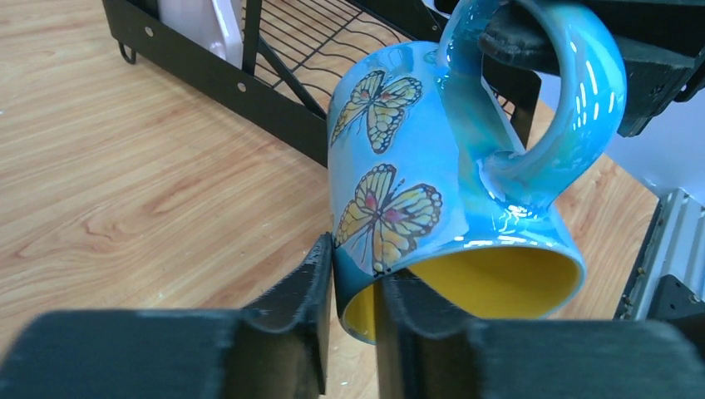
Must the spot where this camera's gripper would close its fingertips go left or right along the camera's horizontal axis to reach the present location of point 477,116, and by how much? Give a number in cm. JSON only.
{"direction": "right", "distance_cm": 4.2}

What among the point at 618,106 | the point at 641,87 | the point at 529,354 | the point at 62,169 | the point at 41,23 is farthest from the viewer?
the point at 41,23

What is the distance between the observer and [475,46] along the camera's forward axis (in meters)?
0.13

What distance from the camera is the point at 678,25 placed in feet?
0.39

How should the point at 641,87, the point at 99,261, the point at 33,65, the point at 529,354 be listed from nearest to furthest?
the point at 529,354, the point at 641,87, the point at 99,261, the point at 33,65

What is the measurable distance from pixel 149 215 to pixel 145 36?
163 mm

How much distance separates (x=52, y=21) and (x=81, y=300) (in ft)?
0.96

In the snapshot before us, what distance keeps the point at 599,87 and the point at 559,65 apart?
0.01m

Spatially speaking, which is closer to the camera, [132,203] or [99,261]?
[99,261]

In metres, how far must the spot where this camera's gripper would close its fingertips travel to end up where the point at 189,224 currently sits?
0.19

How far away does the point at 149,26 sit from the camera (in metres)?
0.30

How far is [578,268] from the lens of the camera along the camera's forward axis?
11.7cm

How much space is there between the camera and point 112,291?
24.6 centimetres

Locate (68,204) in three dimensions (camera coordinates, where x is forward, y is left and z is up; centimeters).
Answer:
(26.7, 21.8, -0.2)

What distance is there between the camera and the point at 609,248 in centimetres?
43.5

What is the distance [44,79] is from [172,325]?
15.83 inches

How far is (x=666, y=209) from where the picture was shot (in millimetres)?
530

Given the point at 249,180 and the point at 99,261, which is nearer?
the point at 99,261

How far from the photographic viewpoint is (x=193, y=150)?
0.32 m

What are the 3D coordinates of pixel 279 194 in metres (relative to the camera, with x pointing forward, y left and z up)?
(0.329, 0.072, 0.007)

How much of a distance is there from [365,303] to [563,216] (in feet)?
1.32

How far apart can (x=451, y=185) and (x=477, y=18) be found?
0.06 metres

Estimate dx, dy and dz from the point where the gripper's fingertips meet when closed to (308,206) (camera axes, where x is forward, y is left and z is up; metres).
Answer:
(0.183, 0.045, 0.014)

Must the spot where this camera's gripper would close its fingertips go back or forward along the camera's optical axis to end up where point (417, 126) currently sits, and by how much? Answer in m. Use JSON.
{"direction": "back", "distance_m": 0.027}

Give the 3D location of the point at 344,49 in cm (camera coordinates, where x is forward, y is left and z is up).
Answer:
(47.4, 1.9, 20.3)

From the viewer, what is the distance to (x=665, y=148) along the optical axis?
55.2 cm

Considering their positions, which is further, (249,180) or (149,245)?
(249,180)
